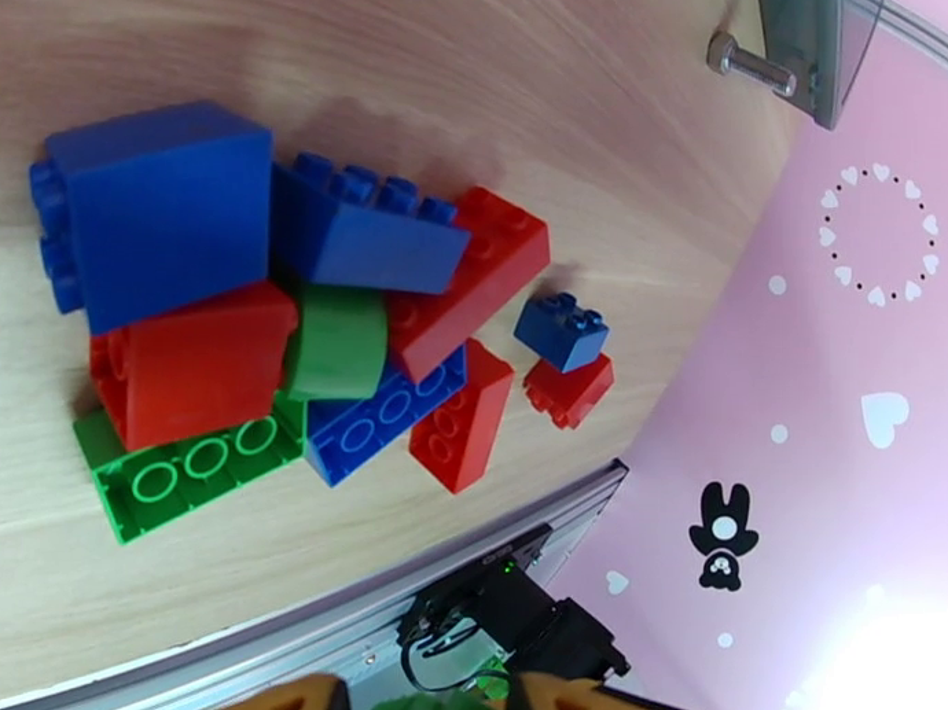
Input: If this photo were rotated 180 degrees, would the blue brick at x=153, y=201 end up right of centre?
Output: yes
Input: Tapping the green brick at x=150, y=488 on its left edge sends it which way, toward the centre or away from the centre of the image?
Output: toward the centre
